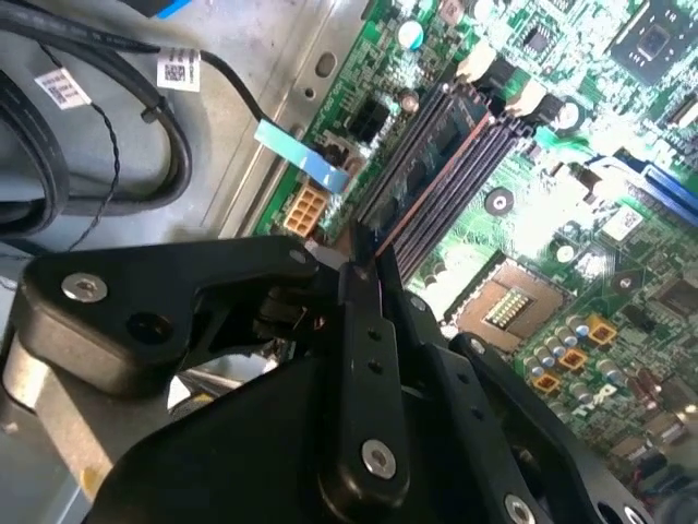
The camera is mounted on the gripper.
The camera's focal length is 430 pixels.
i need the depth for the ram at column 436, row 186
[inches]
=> 6.5 inches
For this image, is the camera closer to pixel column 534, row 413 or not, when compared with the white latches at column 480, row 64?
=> yep
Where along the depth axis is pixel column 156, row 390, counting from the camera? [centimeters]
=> 7.0 centimeters
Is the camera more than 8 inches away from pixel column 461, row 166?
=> nope
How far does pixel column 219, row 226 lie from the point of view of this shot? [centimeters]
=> 19.1 centimeters
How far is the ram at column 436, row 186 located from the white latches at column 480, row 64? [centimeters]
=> 4.6 centimeters
